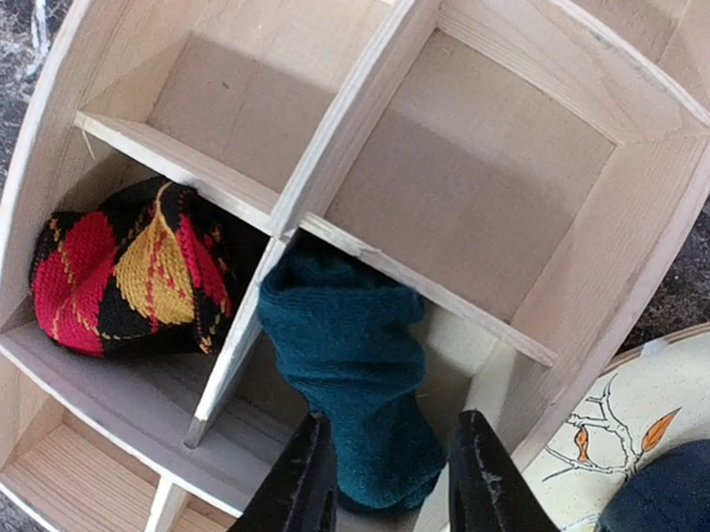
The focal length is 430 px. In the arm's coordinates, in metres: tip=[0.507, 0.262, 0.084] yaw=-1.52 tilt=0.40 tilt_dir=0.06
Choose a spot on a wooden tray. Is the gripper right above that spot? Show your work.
Wooden tray: at (511, 144)
Going straight down, the gripper lands at: (395, 383)
Gap right in the picture ≈ 0.038 m
Gap up in the picture ≈ 0.063 m
Picture right, in the arm's axes = (cos(yaw), sin(yaw)) = (cos(-1.52), sin(-1.52)) = (0.051, -0.999)
Picture up, in the arm's axes = (-sin(yaw), cos(yaw)) = (0.999, 0.051)
Move = gap right × picture right + gap up × picture up = 0.038 × (0.051, -0.999) + 0.063 × (0.999, 0.051) = (0.065, -0.035) m
New position = tip + move = (0.507, 0.262) + (0.065, -0.035) = (0.572, 0.227) m
Distance to move = √(0.065² + (-0.035)²) = 0.074 m
Lined up (within 0.02 m)? 0.074 ≥ 0.02, so no
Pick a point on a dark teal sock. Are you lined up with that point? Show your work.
Dark teal sock: at (335, 319)
Going straight down, the gripper lands at: (395, 383)
Gap right in the picture ≈ -0.013 m
Gap up in the picture ≈ 0.019 m
Picture right, in the arm's axes = (cos(yaw), sin(yaw)) = (cos(-1.52), sin(-1.52)) = (0.051, -0.999)
Picture up, in the arm's axes = (-sin(yaw), cos(yaw)) = (0.999, 0.051)
Move = gap right × picture right + gap up × picture up = -0.013 × (0.051, -0.999) + 0.019 × (0.999, 0.051) = (0.018, 0.014) m
New position = tip + move = (0.507, 0.262) + (0.018, 0.014) = (0.525, 0.276) m
Distance to move = √(0.018² + 0.014²) = 0.023 m
Lined up (within 0.02 m)? 0.023 ≥ 0.02, so no
